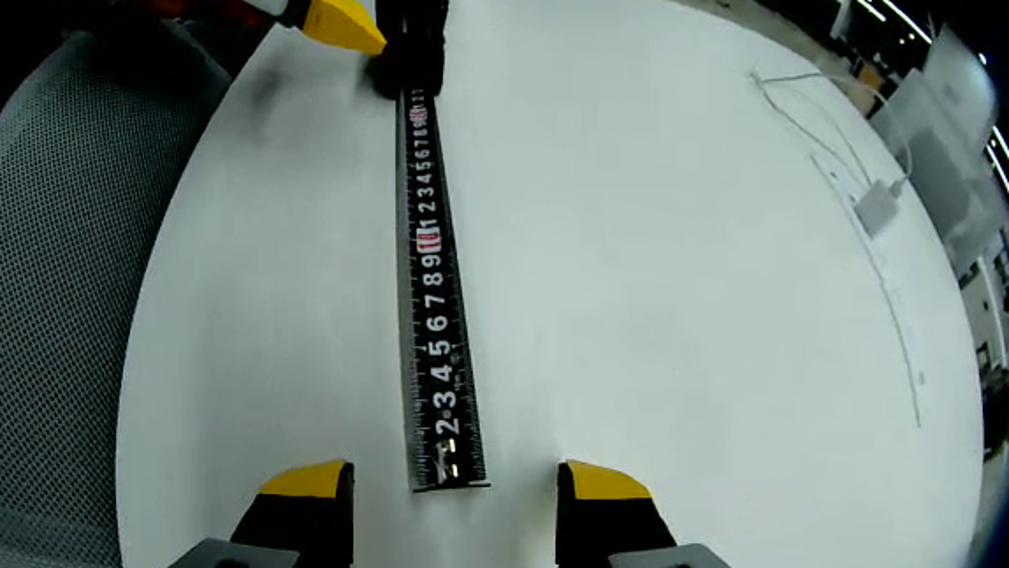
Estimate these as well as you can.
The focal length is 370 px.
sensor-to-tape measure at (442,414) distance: 12.0 cm
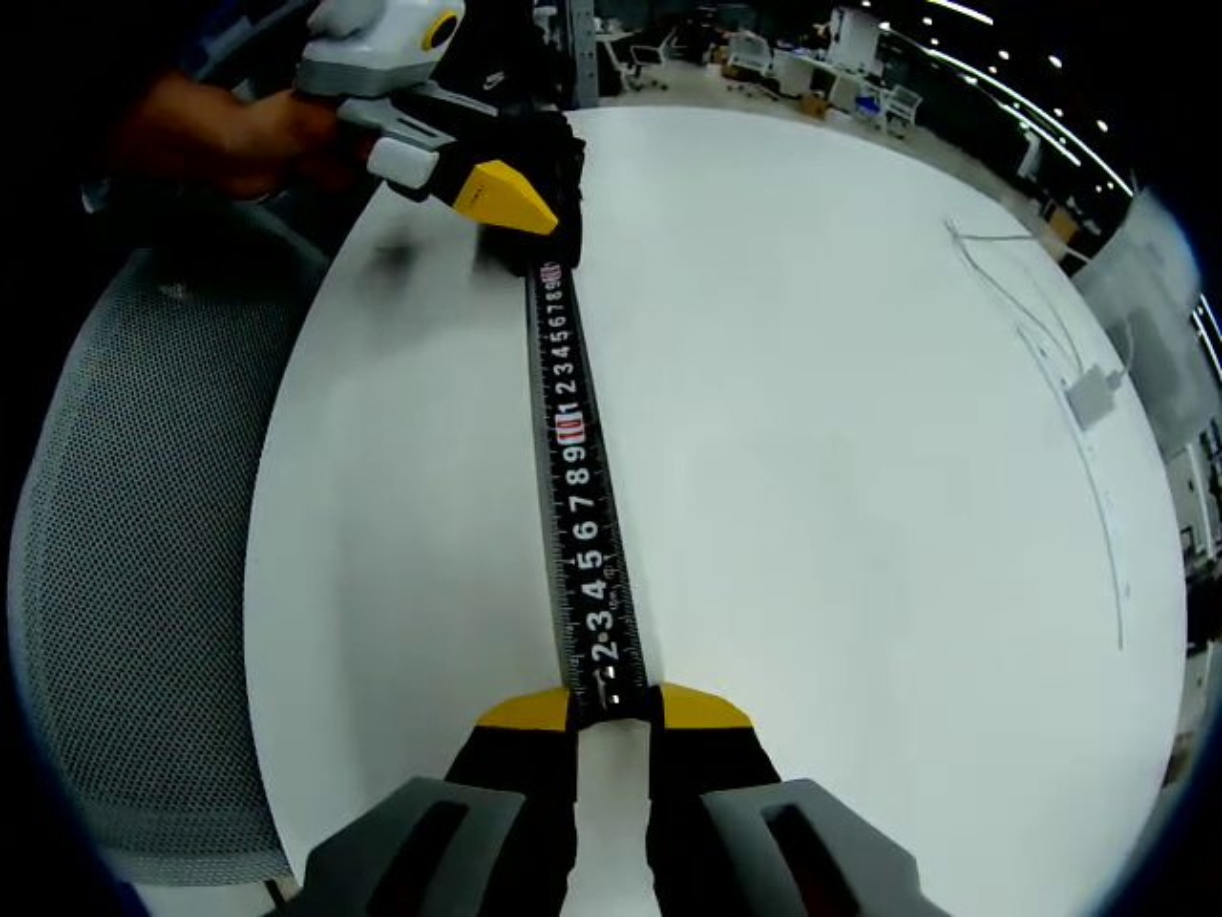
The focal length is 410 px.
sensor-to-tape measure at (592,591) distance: 11.5 cm
